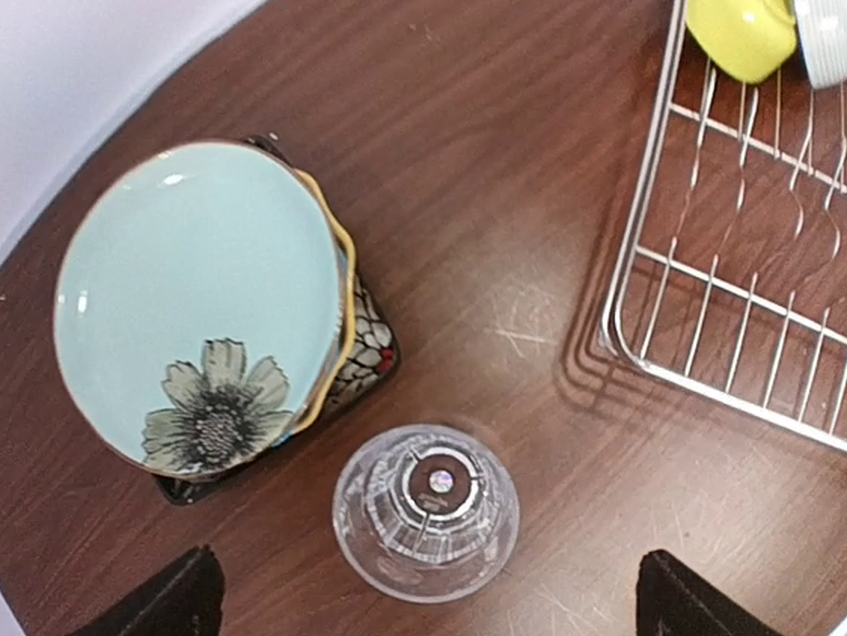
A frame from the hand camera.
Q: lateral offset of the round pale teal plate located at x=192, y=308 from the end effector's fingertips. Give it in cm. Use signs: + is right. -13.8
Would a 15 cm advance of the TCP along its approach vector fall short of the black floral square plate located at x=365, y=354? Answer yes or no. yes
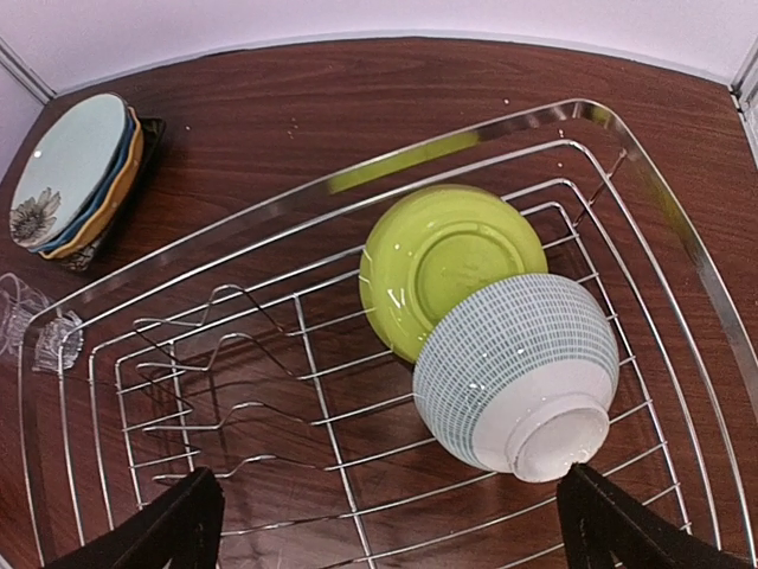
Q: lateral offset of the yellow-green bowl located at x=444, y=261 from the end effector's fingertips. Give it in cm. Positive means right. 2.7
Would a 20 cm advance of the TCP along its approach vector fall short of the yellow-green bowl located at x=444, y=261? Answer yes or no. no
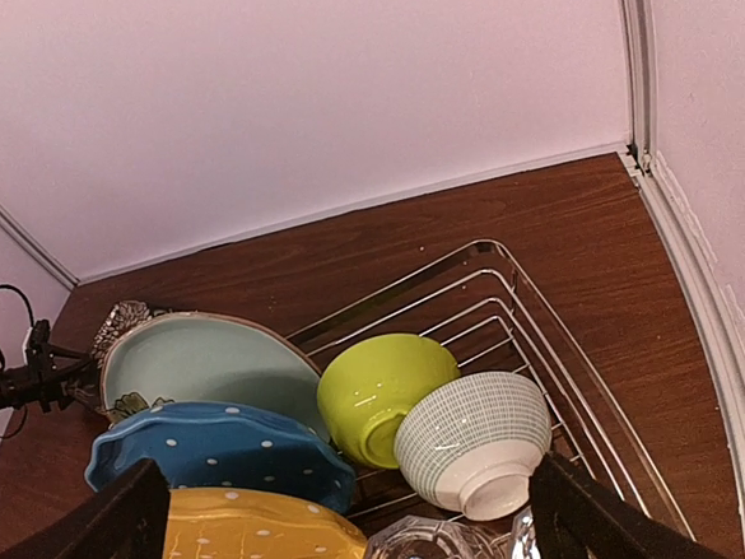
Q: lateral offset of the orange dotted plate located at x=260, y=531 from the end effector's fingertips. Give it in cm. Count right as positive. -4.6
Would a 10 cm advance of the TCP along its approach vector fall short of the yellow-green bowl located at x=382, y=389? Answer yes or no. yes
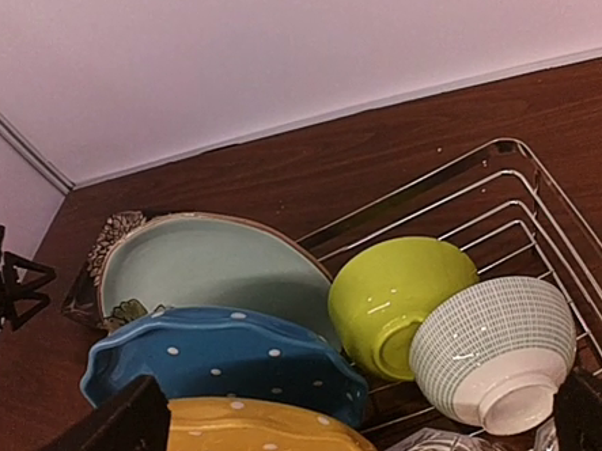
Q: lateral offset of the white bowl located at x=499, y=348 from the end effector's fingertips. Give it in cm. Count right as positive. 7.6
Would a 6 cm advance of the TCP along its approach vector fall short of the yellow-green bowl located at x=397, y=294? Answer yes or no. yes
